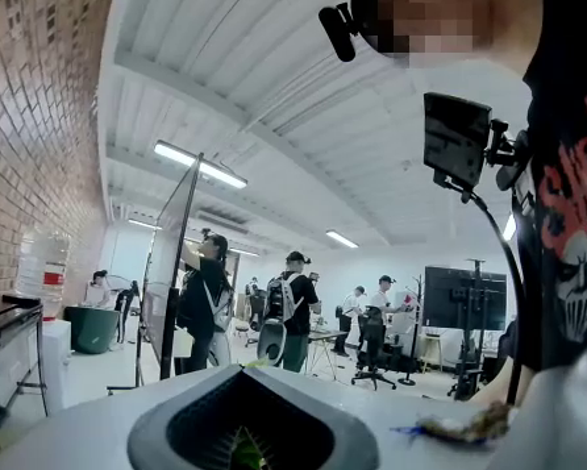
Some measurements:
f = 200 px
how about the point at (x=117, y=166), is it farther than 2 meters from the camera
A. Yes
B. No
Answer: A
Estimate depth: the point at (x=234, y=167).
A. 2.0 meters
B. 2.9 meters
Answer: B
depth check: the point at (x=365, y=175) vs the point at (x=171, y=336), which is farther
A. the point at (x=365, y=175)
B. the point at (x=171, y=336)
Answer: A
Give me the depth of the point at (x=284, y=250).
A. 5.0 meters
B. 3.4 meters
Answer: A
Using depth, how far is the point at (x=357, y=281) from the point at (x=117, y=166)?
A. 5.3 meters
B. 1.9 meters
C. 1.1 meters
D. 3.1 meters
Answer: A
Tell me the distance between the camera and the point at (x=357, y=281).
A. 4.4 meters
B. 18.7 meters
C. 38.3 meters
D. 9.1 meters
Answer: A
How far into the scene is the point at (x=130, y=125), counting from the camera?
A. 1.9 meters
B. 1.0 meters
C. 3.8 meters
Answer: A
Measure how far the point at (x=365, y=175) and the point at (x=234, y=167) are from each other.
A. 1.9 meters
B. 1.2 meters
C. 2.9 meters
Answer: A
